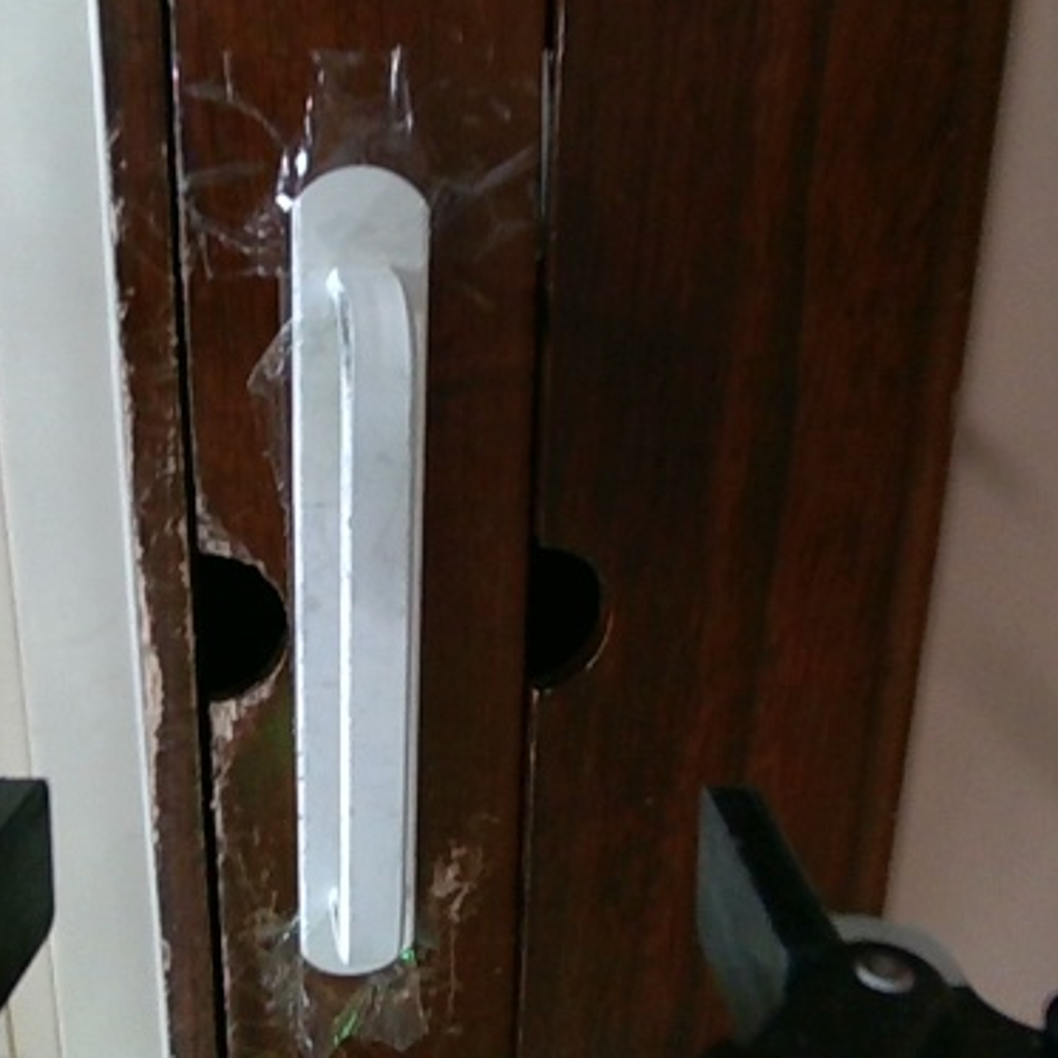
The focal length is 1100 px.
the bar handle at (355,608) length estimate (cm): 18.9
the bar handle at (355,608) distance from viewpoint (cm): 22.8
